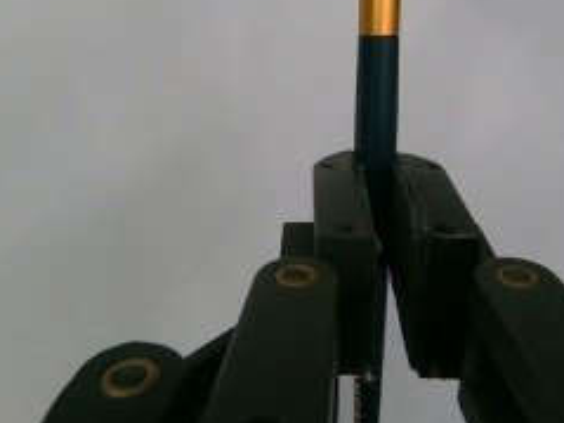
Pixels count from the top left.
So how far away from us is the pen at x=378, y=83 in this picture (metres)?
About 0.080 m.

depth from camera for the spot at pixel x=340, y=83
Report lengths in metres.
Roughly 0.168 m from the viewpoint.

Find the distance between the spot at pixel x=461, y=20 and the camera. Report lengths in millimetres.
Depth: 170 mm.

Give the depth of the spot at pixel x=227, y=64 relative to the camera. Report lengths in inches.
About 6.6 in.

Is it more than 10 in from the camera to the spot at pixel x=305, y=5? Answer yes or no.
no

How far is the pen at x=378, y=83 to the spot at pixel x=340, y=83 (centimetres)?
Around 9.1 cm, point to point.

